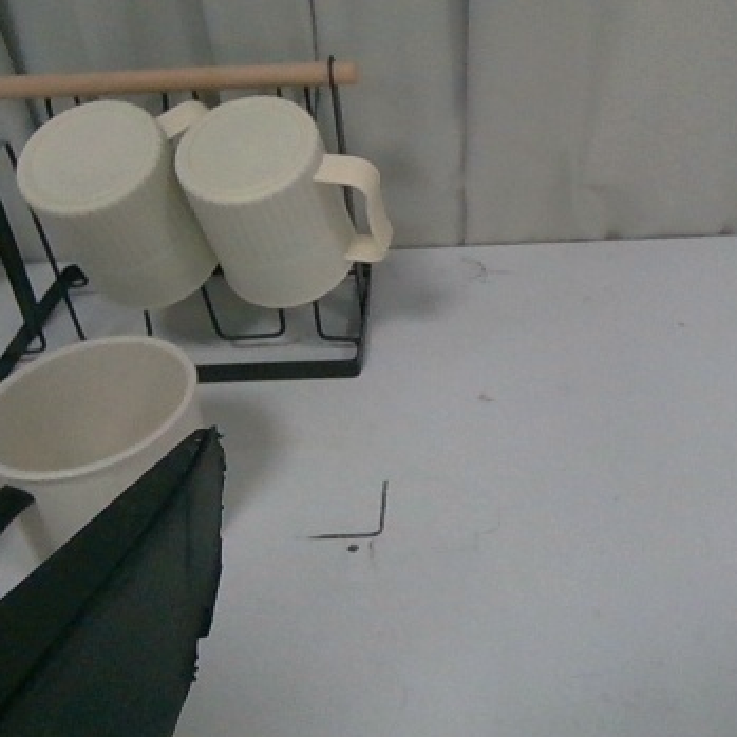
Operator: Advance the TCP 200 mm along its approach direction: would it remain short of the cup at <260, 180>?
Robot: yes
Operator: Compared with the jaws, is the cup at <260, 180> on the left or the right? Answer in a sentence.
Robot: Compared with the jaws, the cup at <260, 180> is off to the left.
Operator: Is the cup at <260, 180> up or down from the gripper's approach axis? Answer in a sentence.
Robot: For pointing at the cup at <260, 180>, the required vertical shift in gripper coordinates is down.
